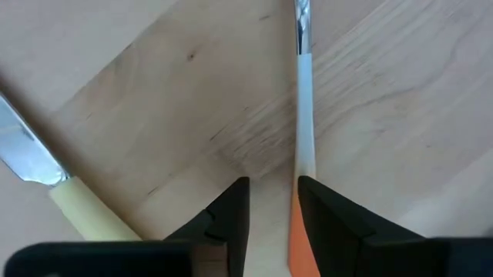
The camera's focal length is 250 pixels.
Is the knife @ (26,156) at a distance of less than 4 centimeters from the tips of the gripper fingers? Write 1 for yes and 0 for no. 0
